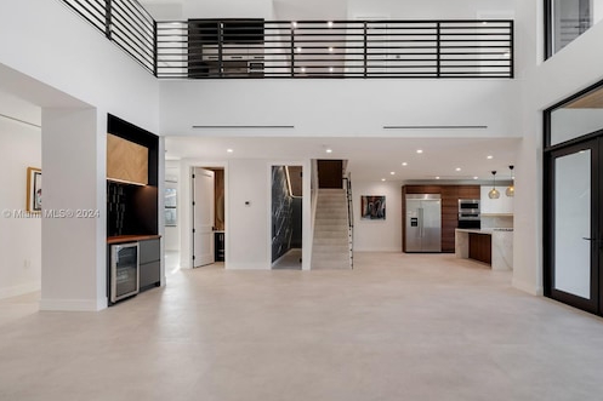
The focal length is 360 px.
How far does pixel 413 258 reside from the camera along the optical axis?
1066cm

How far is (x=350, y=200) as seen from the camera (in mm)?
10474

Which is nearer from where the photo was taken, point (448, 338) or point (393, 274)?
point (448, 338)

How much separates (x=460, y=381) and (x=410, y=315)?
181 cm

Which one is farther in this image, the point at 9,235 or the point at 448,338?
the point at 9,235

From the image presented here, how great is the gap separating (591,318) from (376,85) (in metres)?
4.72

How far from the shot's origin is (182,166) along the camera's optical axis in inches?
363

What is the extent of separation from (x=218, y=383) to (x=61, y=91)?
382 cm

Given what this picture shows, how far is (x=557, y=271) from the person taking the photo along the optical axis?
5.05m

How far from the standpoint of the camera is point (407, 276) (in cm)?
722

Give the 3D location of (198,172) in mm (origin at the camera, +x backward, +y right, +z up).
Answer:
(-9608, -2639, 708)

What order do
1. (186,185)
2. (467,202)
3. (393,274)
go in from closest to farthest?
(393,274)
(186,185)
(467,202)

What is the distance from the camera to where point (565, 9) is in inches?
200

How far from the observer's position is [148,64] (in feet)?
22.6

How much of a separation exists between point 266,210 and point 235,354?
5.79m

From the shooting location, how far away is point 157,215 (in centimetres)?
659

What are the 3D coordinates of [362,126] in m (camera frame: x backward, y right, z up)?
(-6.35, 1.10, 1.31)

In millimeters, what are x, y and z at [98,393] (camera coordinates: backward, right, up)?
(-2538, -1380, -1330)

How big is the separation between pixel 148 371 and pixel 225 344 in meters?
0.73

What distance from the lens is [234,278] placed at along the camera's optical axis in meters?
7.41

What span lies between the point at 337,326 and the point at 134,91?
4795 mm

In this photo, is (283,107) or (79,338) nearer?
(79,338)

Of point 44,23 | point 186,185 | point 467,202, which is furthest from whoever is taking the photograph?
point 467,202
